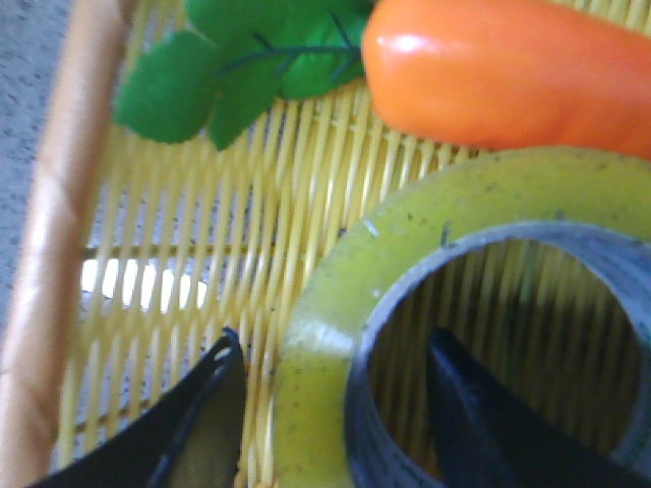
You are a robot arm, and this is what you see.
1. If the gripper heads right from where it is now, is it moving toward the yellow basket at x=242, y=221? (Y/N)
N
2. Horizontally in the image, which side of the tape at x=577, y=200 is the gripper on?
left
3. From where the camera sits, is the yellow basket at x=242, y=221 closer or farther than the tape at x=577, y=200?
farther
